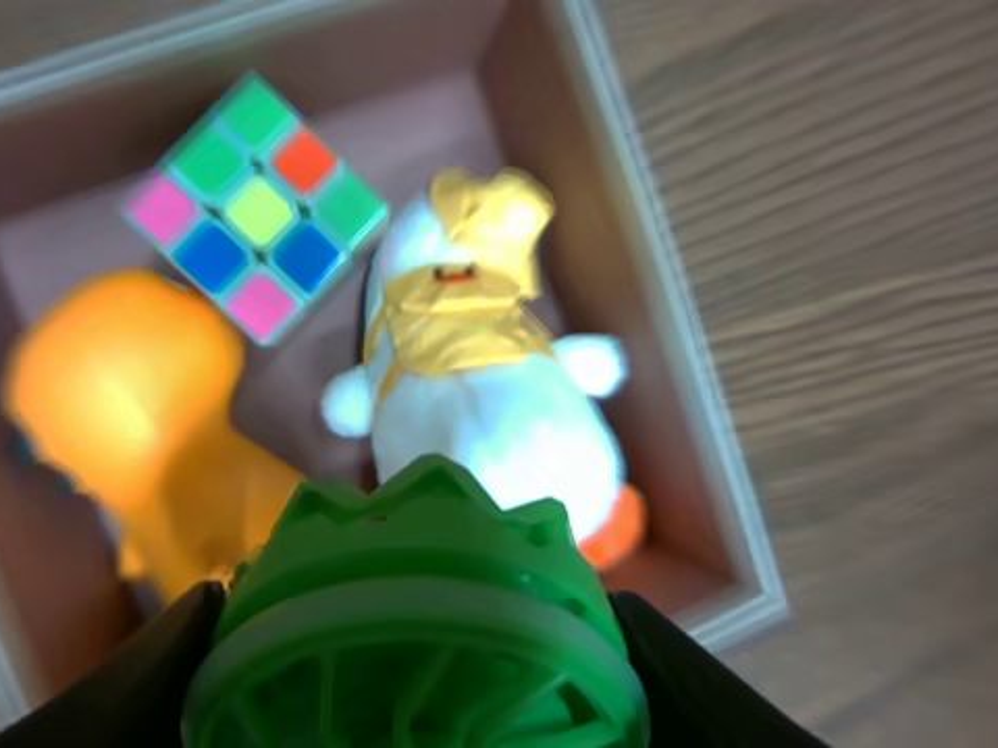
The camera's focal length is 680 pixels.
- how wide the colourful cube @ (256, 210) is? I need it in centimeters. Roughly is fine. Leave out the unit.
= 6
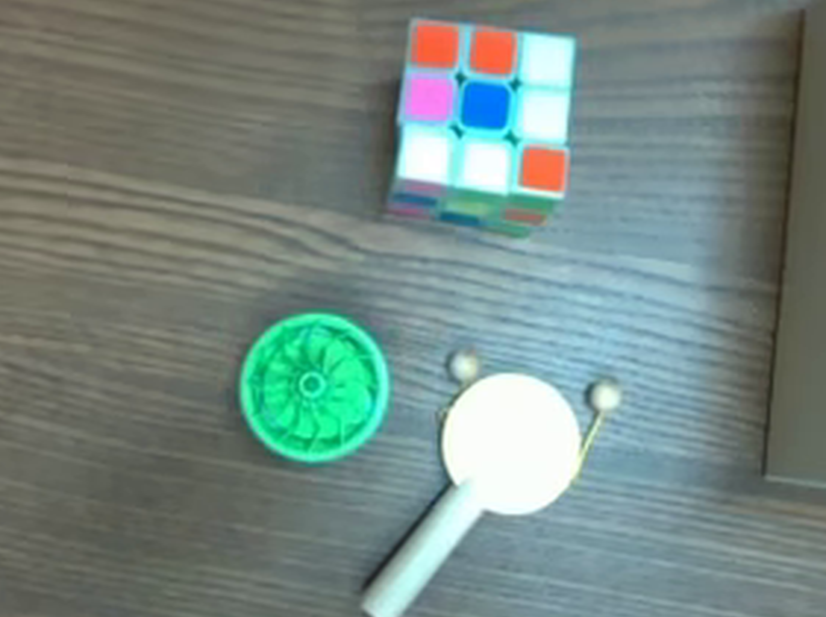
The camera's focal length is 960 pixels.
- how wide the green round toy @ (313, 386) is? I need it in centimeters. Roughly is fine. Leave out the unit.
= 5
